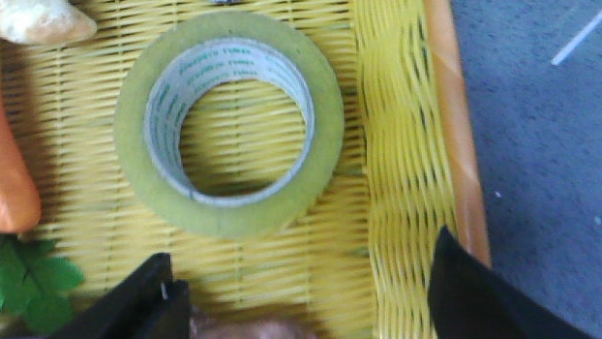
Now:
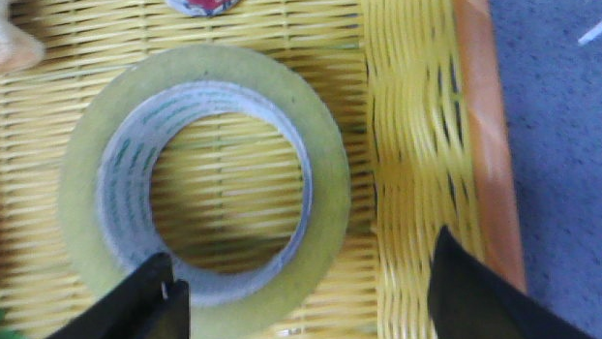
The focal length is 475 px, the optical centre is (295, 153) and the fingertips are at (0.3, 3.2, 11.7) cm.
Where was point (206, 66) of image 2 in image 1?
[230, 26]
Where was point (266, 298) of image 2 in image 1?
[278, 201]
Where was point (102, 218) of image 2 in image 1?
[149, 140]
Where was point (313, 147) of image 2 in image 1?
[314, 86]
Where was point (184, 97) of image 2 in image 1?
[212, 53]
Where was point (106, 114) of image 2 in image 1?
[152, 63]
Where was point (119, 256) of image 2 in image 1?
[162, 170]
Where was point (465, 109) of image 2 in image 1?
[430, 53]
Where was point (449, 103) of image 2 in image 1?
[418, 50]
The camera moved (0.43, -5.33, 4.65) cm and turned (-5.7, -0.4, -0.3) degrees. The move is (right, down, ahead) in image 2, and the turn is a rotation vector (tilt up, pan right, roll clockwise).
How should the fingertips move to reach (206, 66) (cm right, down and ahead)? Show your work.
In image 1: (230, 26)
Lens distortion: small
Corrected for the turn = (230, 26) rotated by (5.7, 0.4, 0.3) degrees = (232, -26)
Shift in y = -26 - 66 = -92 px
Pixels from centre = -26 - 153 = -179 px
Depth = (focal length * move down - pixels from centre * move ahead) / shift = (475 * (-5.33) - (-179) * 4.65) / (-92) = (-2531.75 - (-832.35)) / (-92) = -1699.4 / (-92) = 18.5 cm
Right of the camera = (x - centre x) * depth / focal length = (206 - 295) * 18.5 / 475 = -3.5 cm
Down from the camera = (y - centre y) * depth / focal length = (66 - 153) * 18.5 / 475 = -3.4 cm
Offset = (right, down, depth) - fingertips = (-3.5, -3.4, 18.5) - (0.3, 3.2, 11.7) = (-3.8, -6.6, 6.8) cm
Would the fingertips close on that exact spot? no
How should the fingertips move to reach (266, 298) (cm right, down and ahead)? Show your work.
In image 1: (278, 201)
Lens distortion: small
Corrected for the turn = (278, 201) rotated by (5.7, 0.4, 0.3) degrees = (281, 153)
Shift in y = 153 - 298 = -145 px
Pixels from centre = 153 - 153 = 0 px
Depth = (focal length * move down - pixels from centre * move ahead) / shift = (475 * (-5.33) - 0 * 4.65) / (-145) = (-2531.75 - 0) / (-145) = -2531.75 / (-145) = 17.5 cm
Right of the camera = (x - centre x) * depth / focal length = (266 - 295) * 17.5 / 475 = -1.1 cm
Down from the camera = (y - centre y) * depth / focal length = (298 - 153) * 17.5 / 475 = 5.3 cm
Offset = (right, down, depth) - fingertips = (-1.1, 5.3, 17.5) - (0.3, 3.2, 11.7) = (-1.4, 2.1, 5.8) cm
Would the fingertips close on that exact spot? no
